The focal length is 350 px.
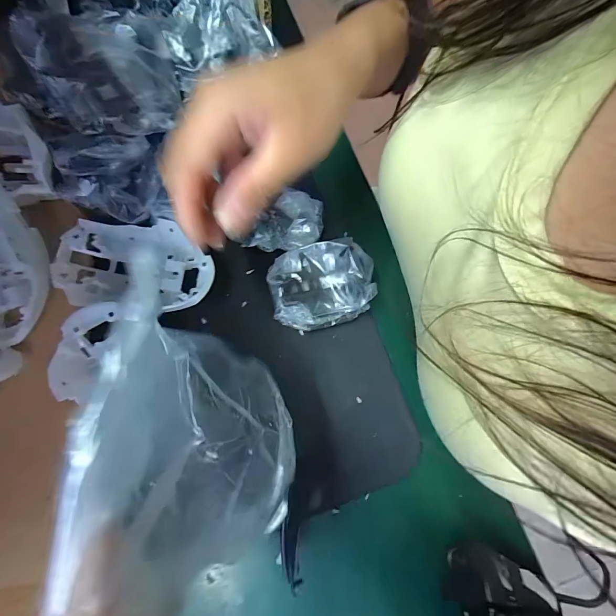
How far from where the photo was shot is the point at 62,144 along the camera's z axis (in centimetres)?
25.2

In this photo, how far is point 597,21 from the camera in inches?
4.86

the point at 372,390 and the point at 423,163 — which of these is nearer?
the point at 423,163

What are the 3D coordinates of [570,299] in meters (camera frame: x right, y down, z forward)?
(0.096, -0.003, 0.130)

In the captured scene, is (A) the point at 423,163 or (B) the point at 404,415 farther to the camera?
(B) the point at 404,415

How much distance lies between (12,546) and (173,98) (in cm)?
33.2

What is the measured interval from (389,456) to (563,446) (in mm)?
132

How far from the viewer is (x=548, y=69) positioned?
0.136m

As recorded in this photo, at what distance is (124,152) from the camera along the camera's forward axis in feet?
0.772

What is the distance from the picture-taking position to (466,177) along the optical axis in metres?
0.168

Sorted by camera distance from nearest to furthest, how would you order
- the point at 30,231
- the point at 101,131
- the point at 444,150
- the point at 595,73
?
the point at 595,73
the point at 444,150
the point at 101,131
the point at 30,231

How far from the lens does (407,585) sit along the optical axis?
215 mm

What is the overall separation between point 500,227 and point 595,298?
41 mm

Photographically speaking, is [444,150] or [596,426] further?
[444,150]

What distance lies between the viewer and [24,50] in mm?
211

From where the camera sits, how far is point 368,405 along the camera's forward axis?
266 millimetres

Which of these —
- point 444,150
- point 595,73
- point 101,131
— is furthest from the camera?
point 101,131

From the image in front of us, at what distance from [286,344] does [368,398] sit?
7.5cm

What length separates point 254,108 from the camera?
17.1cm

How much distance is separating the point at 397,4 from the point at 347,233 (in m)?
0.156

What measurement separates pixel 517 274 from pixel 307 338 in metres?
0.167

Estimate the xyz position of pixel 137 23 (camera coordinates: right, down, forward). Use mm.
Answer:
(-116, -193, 241)

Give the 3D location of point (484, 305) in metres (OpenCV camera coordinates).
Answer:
(0.077, -0.001, 0.155)
